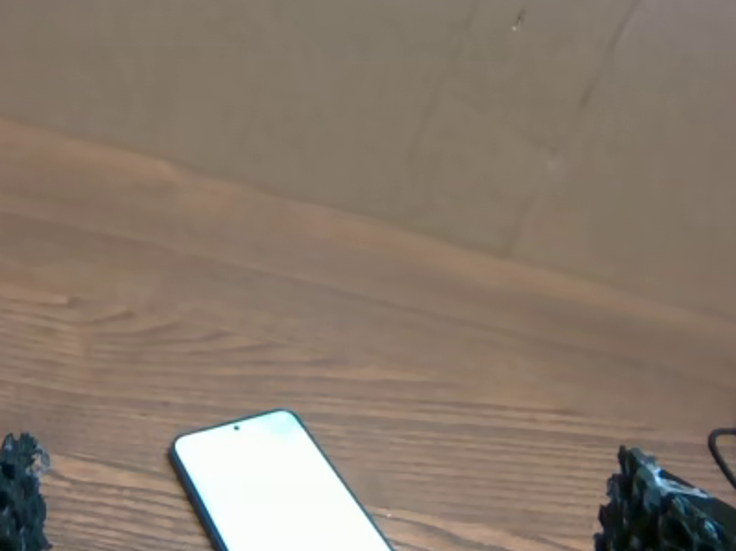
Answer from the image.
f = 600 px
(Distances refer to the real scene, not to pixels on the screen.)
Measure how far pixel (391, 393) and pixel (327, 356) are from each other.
It comes to 2.0 inches.
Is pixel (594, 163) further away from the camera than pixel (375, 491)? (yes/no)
yes
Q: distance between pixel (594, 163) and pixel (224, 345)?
I get 18.0 inches.
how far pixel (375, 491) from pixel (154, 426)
roughly 4.8 inches
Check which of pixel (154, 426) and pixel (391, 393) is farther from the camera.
Pixel (391, 393) is further.
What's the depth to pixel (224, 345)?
That's 15.1 inches.
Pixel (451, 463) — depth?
Approximately 14.3 inches.
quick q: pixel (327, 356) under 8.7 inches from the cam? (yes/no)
no
